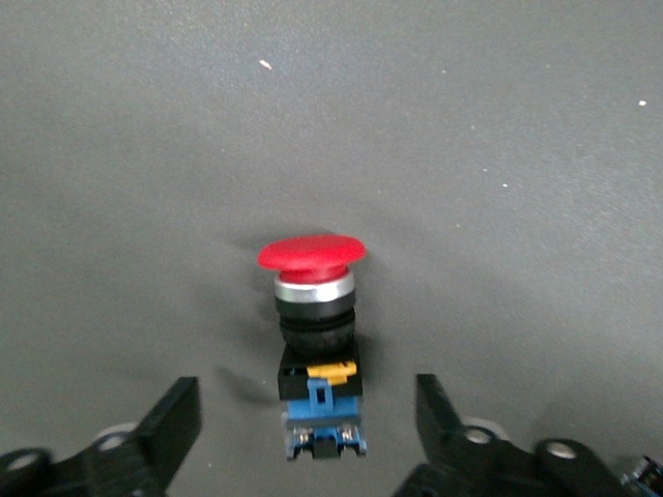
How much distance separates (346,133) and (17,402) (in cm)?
18.8

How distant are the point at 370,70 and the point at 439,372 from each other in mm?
127

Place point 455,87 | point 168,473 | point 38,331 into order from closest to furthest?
1. point 168,473
2. point 455,87
3. point 38,331

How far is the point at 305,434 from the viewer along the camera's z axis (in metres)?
0.144

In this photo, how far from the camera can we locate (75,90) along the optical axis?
0.153 meters

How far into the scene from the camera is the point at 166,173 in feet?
0.521

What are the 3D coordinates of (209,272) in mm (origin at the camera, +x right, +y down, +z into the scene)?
(-52, 8, 167)

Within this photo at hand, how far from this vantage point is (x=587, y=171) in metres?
0.157

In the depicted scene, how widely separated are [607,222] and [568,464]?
0.349 ft

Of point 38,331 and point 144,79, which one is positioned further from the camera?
point 38,331

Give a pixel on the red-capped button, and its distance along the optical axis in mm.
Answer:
(313, 343), 138 mm

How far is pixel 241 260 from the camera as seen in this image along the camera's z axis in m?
0.166

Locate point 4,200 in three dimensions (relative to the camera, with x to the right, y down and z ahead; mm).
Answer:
(-134, -21, 162)

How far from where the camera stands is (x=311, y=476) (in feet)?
0.609

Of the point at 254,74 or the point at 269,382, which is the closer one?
the point at 254,74

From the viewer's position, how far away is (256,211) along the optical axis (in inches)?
6.36

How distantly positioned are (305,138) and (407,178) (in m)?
0.043

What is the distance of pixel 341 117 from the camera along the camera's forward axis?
0.154 metres
